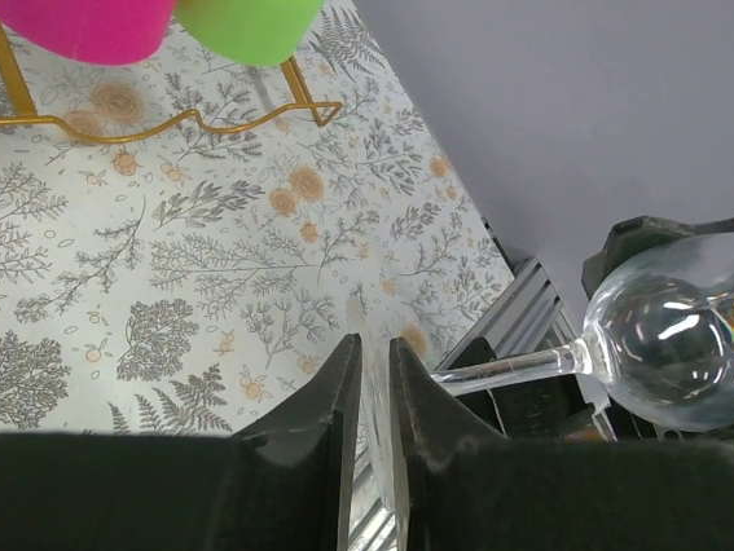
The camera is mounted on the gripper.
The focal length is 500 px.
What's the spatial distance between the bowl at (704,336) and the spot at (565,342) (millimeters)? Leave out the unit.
604
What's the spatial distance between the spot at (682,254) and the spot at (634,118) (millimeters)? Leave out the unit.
501
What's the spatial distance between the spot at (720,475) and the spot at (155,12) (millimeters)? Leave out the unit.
262
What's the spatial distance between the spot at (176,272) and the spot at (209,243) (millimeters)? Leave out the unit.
40
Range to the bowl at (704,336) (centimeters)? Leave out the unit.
16.7
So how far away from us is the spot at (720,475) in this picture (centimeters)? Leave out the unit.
3.2
